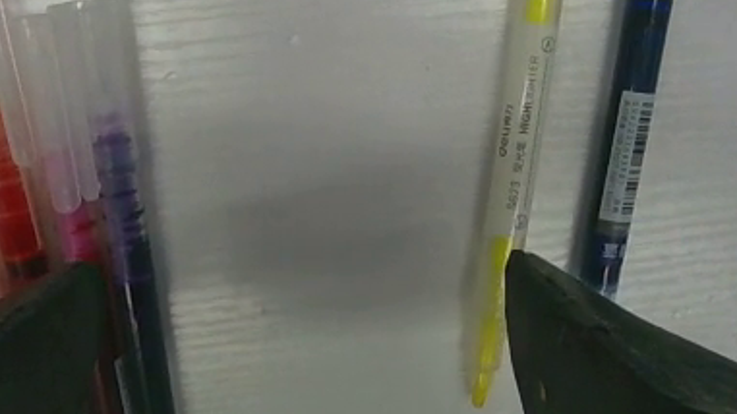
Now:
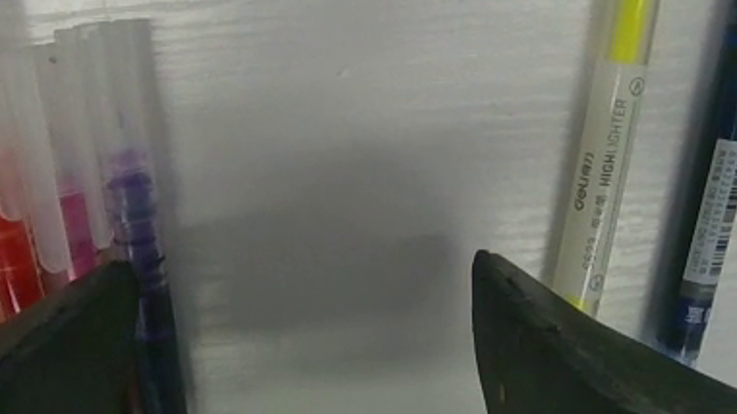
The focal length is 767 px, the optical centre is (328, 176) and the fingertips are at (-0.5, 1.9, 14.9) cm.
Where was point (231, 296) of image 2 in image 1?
[204, 247]
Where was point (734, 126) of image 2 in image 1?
[636, 79]
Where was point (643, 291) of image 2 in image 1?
[567, 232]
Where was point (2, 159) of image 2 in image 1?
[2, 117]
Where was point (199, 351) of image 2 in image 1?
[176, 297]
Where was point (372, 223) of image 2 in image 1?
[325, 175]
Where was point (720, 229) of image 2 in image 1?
[629, 171]
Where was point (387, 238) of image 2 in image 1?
[339, 189]
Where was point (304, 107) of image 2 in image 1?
[262, 71]
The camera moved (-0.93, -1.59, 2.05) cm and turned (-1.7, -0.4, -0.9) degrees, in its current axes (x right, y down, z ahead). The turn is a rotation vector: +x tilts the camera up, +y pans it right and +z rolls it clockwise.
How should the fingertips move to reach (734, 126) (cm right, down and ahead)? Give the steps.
In image 1: (636, 79)
Lens distortion: small
With the camera's turn undone = (636, 79) rotated by (1.7, 0.4, 0.9) degrees = (645, 60)
Disparity in x = 645 − 734 = -89 px
Pixels from centre = 645 − 328 = 317 px
Depth = (focal length × move right − pixels from centre × move ahead) / disparity = (767 × (-0.93) − 317 × 2.05) / (-89) = (-713.31 − 649.85) / (-89) = -1363.16 / (-89) = 15.3 cm
Right of the camera = (x − centre x) × depth / focal length = (734 − 328) × 15.3 / 767 = 8.1 cm
Down from the camera = (y − centre y) × depth / focal length = (126 − 176) × 15.3 / 767 = -1.0 cm
Offset = (right, down, depth) − fingertips = (8.1, -1.0, 15.3) − (-0.5, 1.9, 14.9) = (8.6, -2.9, 0.4) cm
If I closed now, would that point be between the fingertips? no
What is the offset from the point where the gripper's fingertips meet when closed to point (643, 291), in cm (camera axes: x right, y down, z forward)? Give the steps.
In image 1: (567, 232)
Lens distortion: small
With the camera's turn undone = (567, 232) rotated by (1.7, 0.4, 0.9) degrees = (572, 213)
Disparity in y = 213 − 291 = -78 px
Pixels from centre = 213 − 176 = 37 px
Depth = (focal length × move down − pixels from centre × move ahead) / disparity = (767 × (-1.59) − 37 × 2.05) / (-78) = (-1219.53 − 75.85) / (-78) = -1295.38 / (-78) = 16.6 cm
Right of the camera = (x − centre x) × depth / focal length = (643 − 328) × 16.6 / 767 = 6.8 cm
Down from the camera = (y − centre y) × depth / focal length = (291 − 176) × 16.6 / 767 = 2.5 cm
Offset = (right, down, depth) − fingertips = (6.8, 2.5, 16.6) − (-0.5, 1.9, 14.9) = (7.3, 0.6, 1.7) cm
If I closed now, would that point be between the fingertips? no
